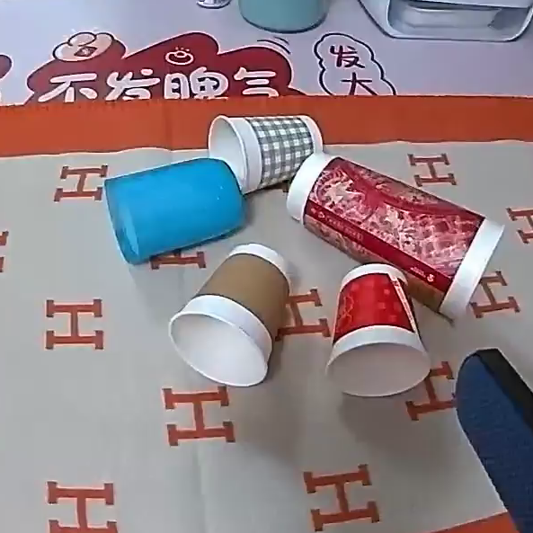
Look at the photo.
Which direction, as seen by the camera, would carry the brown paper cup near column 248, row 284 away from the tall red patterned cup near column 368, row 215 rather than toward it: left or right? Left
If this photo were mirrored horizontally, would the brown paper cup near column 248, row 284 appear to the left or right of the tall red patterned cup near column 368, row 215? Right
